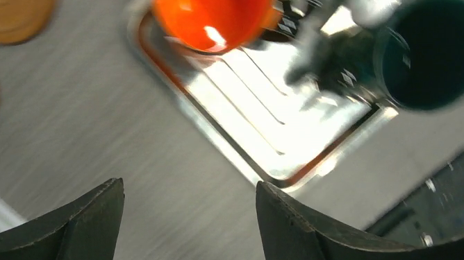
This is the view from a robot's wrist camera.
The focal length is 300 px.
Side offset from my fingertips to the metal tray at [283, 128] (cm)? Right by 9.9 centimeters.
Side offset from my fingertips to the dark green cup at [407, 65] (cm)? Right by 21.6 centimeters.
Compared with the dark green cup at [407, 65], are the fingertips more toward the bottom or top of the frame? Bottom.
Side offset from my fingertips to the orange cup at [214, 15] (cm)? Right by 1.9 centimeters.
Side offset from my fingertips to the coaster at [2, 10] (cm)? Left by 18.2 centimeters.
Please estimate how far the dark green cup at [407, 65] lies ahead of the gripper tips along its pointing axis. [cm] 17.4 centimeters.
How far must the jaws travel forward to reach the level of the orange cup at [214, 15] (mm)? 143 millimeters.
